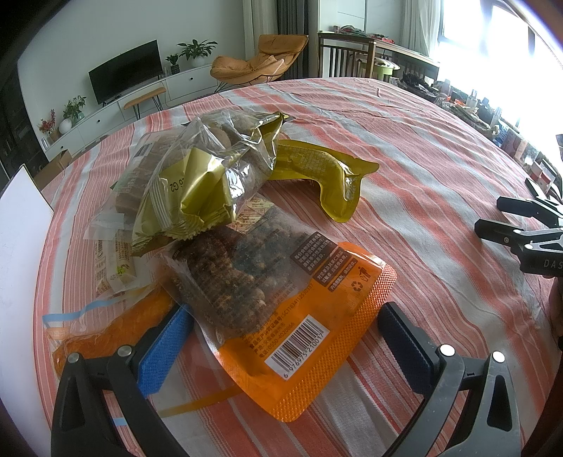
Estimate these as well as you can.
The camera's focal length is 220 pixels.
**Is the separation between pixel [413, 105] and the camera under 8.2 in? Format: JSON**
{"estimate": false}

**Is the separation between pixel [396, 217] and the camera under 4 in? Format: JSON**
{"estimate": false}

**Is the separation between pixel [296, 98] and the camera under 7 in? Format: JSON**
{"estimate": false}

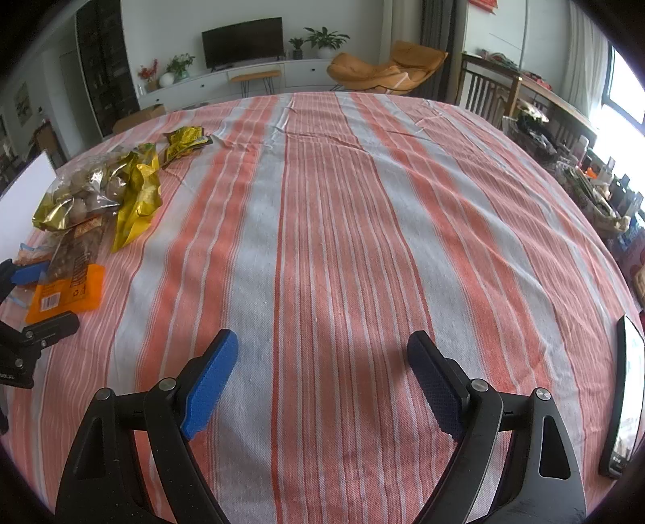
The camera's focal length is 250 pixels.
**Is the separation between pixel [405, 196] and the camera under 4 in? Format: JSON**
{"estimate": false}

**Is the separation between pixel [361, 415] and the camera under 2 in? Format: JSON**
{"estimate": false}

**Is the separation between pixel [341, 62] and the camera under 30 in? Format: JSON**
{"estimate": false}

